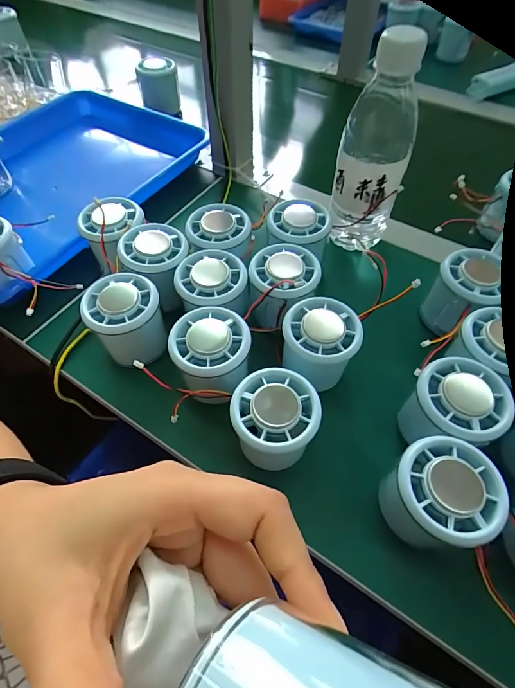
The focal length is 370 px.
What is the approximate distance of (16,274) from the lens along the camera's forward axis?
0.32 m

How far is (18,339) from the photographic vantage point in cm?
32.6

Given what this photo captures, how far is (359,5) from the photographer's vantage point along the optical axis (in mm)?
526

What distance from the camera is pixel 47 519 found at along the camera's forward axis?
0.13 m

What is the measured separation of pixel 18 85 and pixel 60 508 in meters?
0.67

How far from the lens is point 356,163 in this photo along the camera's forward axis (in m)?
0.31

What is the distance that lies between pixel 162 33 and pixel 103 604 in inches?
36.23

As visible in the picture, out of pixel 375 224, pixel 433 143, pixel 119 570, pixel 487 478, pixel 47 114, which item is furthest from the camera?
pixel 433 143

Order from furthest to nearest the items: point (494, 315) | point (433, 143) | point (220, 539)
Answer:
point (433, 143)
point (494, 315)
point (220, 539)

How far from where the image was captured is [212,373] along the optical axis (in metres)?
0.25

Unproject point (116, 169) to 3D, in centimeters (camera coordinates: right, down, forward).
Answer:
(-20.7, -25.7, 54.6)

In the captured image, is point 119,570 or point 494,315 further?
point 494,315

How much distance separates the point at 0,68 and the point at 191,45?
0.35m

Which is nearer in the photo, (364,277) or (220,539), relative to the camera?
(220,539)

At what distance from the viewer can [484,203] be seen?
0.38 metres

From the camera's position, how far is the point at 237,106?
51.3cm

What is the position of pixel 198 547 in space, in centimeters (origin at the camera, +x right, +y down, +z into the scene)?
(-2.2, 7.7, 14.0)

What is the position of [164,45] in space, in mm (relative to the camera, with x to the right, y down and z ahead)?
(-194, -619, 771)

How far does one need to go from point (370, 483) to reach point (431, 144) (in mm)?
574

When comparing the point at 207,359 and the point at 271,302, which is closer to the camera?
the point at 207,359

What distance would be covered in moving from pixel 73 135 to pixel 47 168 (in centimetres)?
7.1

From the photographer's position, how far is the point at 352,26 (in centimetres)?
55.4

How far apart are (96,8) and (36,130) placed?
0.44 meters
